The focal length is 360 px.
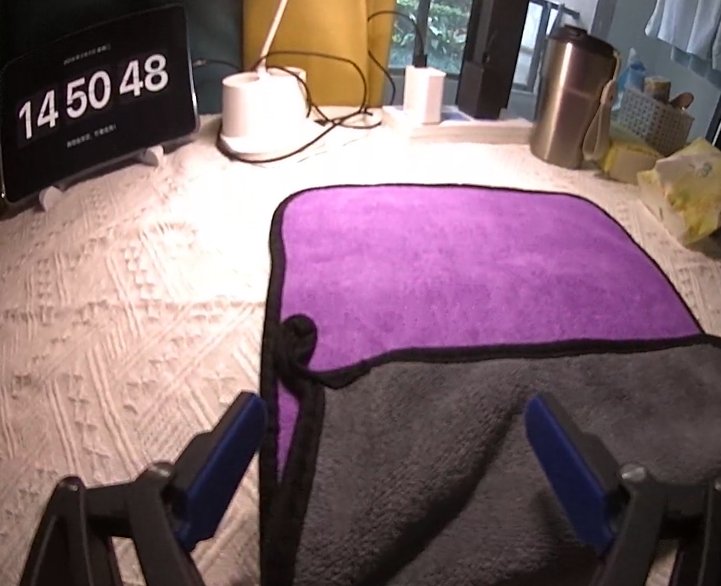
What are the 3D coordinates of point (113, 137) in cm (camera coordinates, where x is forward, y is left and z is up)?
(29.2, 26.7, 16.5)

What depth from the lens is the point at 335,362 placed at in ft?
0.533

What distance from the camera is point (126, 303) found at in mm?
185

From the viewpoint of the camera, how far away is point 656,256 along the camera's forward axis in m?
0.246

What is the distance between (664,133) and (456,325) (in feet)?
1.595

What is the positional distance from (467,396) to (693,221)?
1.089 feet

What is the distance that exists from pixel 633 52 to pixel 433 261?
1.773 ft

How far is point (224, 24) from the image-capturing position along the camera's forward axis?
0.316m

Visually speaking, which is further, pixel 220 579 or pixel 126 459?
pixel 126 459

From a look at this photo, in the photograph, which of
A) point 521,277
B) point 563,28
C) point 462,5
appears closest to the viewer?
point 521,277

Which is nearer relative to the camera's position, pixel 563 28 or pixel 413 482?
pixel 413 482

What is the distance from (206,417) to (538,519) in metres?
0.141

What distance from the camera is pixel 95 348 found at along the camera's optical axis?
161mm

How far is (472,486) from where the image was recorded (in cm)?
11.4

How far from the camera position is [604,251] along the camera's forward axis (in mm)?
235

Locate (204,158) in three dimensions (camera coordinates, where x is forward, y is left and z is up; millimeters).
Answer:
(320, 158, 133)

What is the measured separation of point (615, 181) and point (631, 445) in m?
0.366

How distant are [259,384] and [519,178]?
308 millimetres

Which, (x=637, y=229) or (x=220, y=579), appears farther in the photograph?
(x=637, y=229)

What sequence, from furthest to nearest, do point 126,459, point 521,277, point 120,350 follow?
point 521,277 → point 120,350 → point 126,459

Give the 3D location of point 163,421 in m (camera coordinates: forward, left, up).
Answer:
(0.139, 0.090, -0.057)

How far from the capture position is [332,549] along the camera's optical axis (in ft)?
0.280

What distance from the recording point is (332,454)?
116 mm
